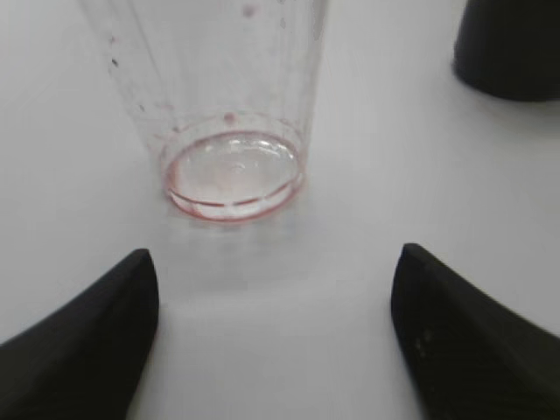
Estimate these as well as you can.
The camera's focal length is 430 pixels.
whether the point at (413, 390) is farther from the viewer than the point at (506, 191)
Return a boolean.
false

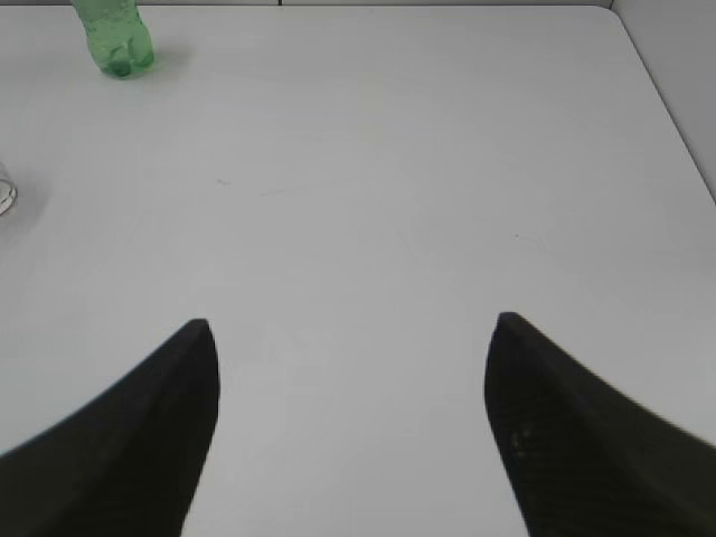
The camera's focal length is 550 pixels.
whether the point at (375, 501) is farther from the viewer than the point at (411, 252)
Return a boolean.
false

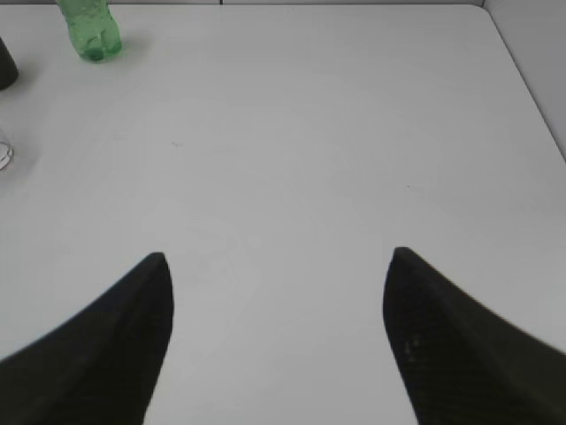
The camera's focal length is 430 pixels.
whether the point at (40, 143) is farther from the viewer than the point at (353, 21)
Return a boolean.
false

